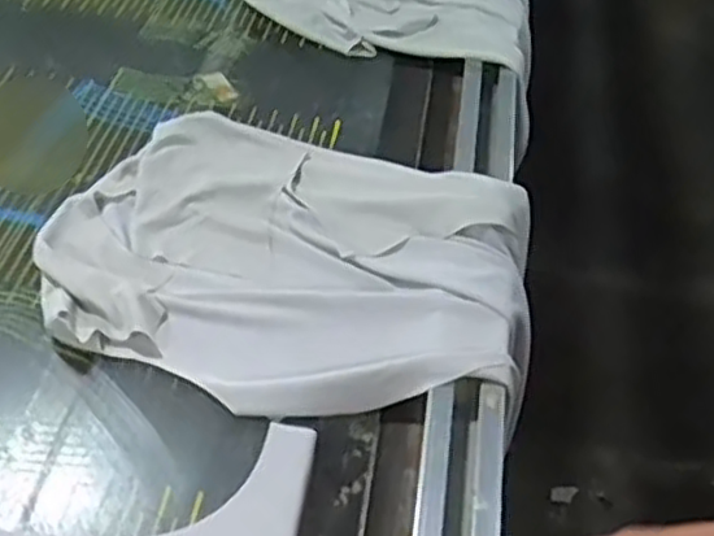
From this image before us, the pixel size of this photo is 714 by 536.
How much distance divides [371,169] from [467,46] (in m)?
0.221

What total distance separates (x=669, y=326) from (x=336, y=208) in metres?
1.277

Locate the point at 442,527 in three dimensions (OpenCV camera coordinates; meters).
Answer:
(0.049, 0.151, 0.504)

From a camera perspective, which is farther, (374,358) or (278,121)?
(278,121)

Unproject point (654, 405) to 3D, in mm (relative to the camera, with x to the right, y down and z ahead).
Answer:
(587, 271, 1704)

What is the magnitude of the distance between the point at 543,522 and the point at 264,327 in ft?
3.387

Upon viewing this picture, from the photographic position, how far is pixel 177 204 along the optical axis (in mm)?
686

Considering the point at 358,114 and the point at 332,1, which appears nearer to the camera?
the point at 358,114

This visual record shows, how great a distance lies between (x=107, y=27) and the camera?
86.7cm

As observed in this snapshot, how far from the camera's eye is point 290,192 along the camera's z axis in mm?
704

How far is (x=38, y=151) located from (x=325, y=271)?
0.281 m

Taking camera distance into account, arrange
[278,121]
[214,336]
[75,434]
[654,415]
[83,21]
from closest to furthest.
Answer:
[75,434], [214,336], [278,121], [83,21], [654,415]

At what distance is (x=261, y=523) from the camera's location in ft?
1.704

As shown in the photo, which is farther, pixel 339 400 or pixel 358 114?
pixel 358 114

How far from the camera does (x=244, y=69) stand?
2.717 feet

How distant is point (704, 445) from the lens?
1.668 m

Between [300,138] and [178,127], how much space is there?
0.109 m

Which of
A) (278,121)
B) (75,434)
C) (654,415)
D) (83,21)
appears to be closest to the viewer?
(75,434)

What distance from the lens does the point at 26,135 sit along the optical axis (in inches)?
29.05

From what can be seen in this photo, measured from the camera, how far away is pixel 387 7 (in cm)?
92.8

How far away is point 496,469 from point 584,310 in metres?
1.288

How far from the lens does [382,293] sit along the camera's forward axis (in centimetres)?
63.6

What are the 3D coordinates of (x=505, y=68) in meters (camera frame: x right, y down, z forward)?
(0.144, -0.194, 0.823)
